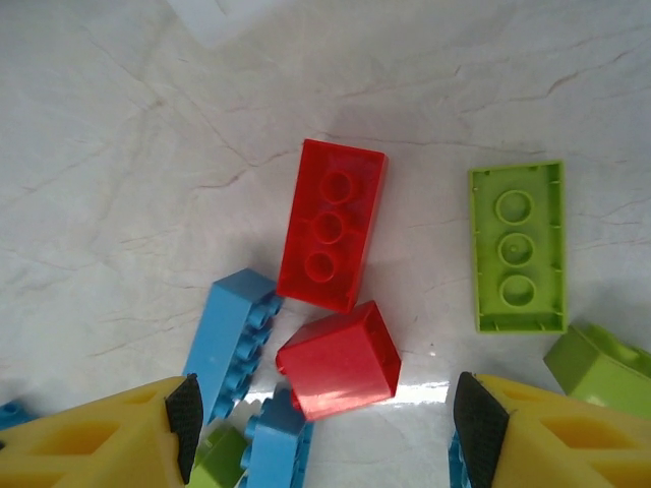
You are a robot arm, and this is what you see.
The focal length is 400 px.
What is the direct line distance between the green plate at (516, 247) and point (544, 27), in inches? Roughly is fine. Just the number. 3
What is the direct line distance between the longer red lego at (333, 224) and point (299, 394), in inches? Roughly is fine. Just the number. 3
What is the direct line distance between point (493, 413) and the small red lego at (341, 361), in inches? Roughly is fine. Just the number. 3
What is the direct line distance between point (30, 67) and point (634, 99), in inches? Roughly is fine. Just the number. 11
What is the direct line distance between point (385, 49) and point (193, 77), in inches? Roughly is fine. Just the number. 4
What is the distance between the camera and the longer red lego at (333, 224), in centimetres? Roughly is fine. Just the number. 16
